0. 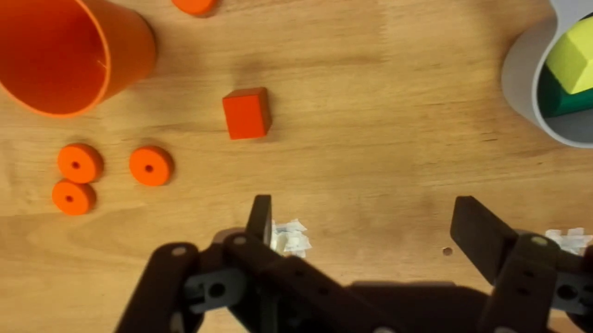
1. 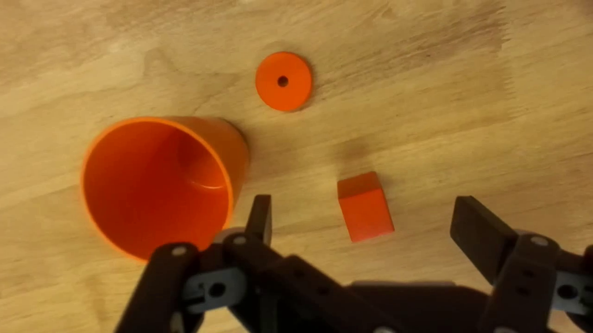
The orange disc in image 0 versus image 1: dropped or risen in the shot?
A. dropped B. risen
A
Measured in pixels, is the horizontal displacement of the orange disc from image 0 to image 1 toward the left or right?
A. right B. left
A
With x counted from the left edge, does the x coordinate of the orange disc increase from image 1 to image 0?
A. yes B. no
B
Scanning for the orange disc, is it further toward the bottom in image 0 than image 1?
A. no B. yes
B
